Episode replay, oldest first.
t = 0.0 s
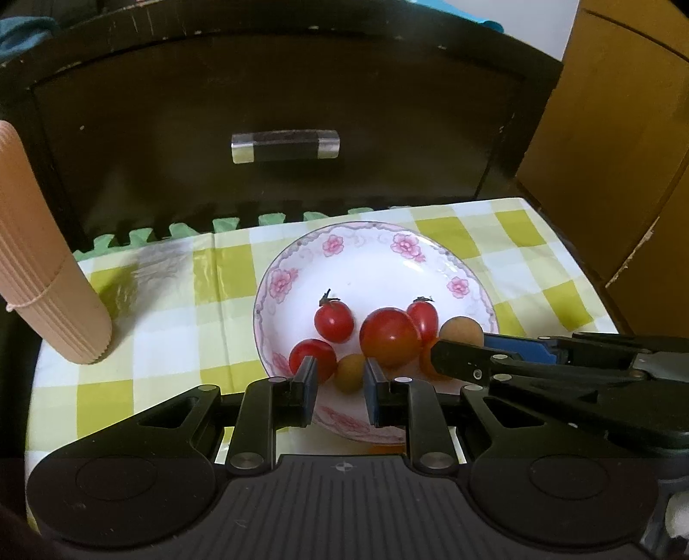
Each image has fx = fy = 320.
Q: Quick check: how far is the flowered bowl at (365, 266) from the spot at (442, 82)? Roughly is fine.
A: approximately 181 millimetres
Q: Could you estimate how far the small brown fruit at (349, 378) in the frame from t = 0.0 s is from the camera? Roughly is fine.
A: approximately 200 millimetres
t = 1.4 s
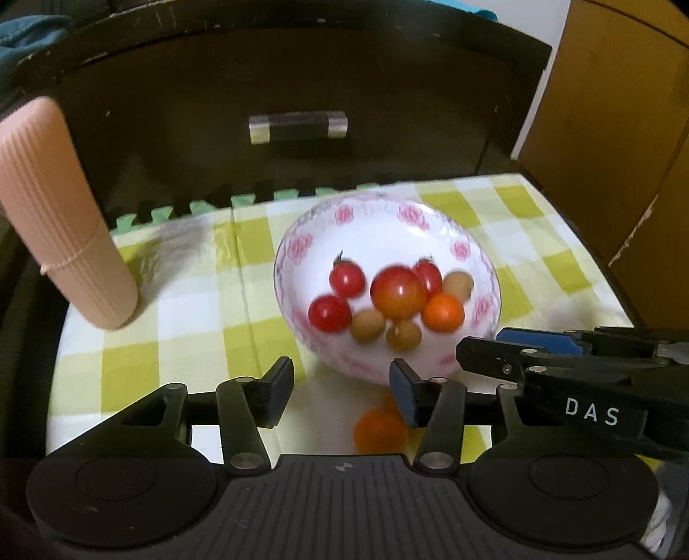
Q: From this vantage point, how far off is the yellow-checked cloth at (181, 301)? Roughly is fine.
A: approximately 244 millimetres
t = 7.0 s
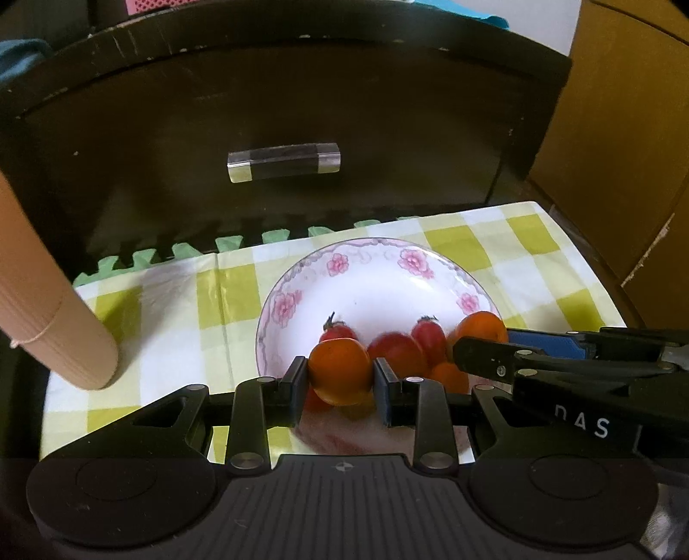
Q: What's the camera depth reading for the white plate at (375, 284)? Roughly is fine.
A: approximately 265 millimetres
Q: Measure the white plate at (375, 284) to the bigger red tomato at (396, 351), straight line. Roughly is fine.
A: approximately 81 millimetres
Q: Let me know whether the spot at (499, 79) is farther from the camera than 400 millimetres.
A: no
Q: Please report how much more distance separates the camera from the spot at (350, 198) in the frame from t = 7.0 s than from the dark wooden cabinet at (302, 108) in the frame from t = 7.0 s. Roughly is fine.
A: approximately 81 millimetres
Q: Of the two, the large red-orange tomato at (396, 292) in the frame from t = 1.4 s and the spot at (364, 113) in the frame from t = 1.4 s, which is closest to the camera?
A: the large red-orange tomato at (396, 292) in the frame from t = 1.4 s
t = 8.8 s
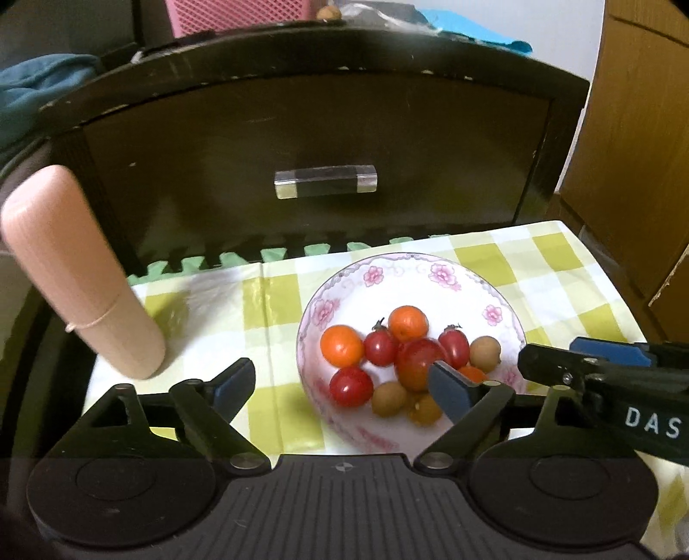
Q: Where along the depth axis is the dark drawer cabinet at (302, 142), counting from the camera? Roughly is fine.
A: approximately 252 millimetres
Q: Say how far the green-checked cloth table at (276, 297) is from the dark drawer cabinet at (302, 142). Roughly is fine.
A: approximately 141 millimetres
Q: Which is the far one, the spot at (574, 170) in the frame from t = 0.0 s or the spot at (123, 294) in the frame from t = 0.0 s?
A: the spot at (574, 170) in the frame from t = 0.0 s
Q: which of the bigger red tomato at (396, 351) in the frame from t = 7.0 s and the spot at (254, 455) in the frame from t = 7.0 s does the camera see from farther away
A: the bigger red tomato at (396, 351) in the frame from t = 7.0 s
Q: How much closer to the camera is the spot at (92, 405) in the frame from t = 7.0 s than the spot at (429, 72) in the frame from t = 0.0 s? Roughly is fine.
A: 33 millimetres
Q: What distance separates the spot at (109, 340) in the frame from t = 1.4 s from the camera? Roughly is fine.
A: approximately 213 millimetres
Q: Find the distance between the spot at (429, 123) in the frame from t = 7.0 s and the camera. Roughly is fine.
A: approximately 245 millimetres
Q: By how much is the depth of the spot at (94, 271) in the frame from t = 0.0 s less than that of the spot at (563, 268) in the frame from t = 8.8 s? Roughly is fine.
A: 71 millimetres
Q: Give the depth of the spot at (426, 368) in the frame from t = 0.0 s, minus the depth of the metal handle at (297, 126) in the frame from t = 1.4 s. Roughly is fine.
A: -51 millimetres
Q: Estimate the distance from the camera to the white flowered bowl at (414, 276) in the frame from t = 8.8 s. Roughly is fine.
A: approximately 287 millimetres
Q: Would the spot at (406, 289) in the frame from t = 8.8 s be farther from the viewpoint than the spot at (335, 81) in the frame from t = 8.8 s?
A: yes
